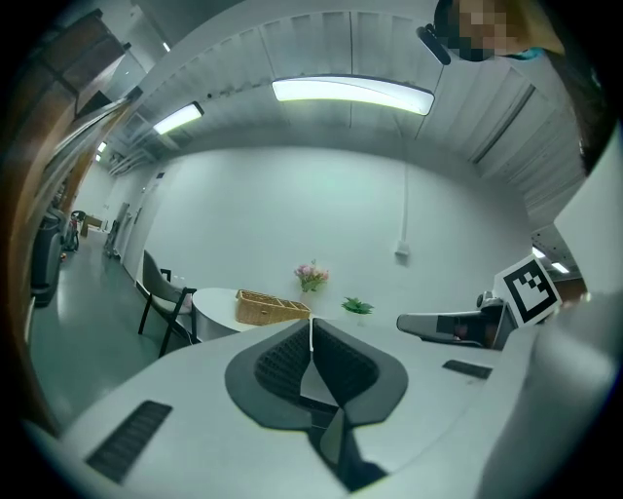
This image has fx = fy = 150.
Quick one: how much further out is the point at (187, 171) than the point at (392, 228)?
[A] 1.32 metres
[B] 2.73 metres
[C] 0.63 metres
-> [C]
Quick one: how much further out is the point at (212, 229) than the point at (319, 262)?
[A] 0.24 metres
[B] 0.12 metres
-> [A]
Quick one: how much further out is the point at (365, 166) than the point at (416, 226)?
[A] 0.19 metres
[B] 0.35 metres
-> [A]
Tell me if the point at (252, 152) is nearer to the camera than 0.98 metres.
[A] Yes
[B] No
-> [B]
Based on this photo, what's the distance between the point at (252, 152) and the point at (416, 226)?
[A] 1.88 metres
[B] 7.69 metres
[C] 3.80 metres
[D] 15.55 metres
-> [A]
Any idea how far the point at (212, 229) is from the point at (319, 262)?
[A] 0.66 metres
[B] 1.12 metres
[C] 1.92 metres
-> [B]
